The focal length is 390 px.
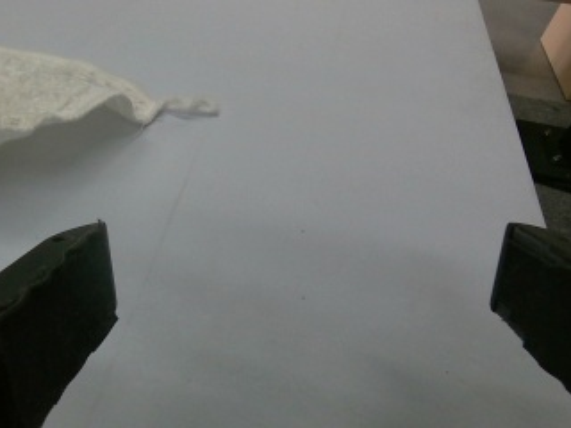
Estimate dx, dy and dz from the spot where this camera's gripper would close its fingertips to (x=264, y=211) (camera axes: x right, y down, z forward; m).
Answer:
(-0.013, -0.008, 0.046)

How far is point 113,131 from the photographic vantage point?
187 millimetres

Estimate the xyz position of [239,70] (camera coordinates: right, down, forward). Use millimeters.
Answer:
(-27, -86, 230)

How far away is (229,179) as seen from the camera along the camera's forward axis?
0.170 metres

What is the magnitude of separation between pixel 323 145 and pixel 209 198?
2.48 inches

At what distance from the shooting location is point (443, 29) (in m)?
0.277

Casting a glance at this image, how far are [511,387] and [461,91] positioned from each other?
16.5 cm

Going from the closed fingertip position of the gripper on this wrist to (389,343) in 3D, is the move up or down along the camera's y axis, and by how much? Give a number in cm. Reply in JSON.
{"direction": "down", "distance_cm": 3.5}

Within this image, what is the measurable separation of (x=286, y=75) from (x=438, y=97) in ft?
0.285

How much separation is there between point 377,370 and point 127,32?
255mm

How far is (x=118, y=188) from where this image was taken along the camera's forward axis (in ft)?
0.535

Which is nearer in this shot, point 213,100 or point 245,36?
point 213,100

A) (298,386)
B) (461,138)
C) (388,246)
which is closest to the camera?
(298,386)

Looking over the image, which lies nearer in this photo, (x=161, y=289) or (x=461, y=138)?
(x=161, y=289)

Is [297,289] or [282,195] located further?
[282,195]

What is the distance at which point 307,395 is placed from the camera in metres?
0.114

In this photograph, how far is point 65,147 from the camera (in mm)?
178

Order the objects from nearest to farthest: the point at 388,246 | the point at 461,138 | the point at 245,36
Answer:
1. the point at 388,246
2. the point at 461,138
3. the point at 245,36

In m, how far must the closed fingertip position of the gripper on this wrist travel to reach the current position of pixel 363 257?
0.043

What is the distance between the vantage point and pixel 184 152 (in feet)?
0.590

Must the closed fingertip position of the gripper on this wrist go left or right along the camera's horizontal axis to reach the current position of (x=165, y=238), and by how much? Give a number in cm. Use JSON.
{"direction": "left", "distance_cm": 5.1}

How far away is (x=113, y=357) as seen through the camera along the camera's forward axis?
4.60 inches

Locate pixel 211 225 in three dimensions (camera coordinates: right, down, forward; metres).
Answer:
(-0.029, 0.005, 0.153)

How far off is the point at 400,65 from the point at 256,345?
7.73 inches

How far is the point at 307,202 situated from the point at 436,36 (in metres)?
0.184

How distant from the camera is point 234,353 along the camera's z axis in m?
0.120

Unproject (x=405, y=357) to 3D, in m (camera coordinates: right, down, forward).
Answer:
(0.038, 0.045, 0.123)
